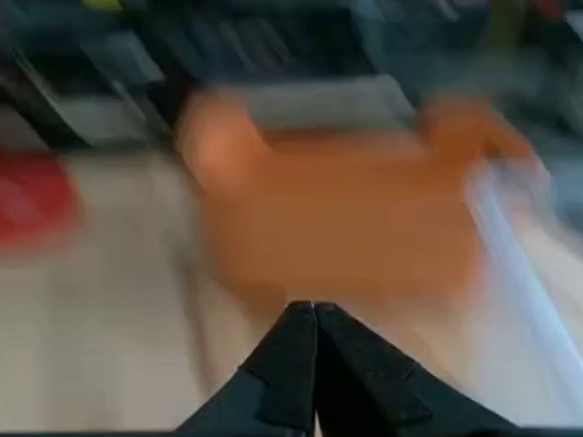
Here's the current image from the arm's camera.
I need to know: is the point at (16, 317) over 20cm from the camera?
Yes.
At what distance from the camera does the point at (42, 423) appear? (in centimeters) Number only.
31.3
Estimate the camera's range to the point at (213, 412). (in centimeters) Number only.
6.1
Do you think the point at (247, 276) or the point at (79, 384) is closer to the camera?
point at (79, 384)
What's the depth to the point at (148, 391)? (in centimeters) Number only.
34.0
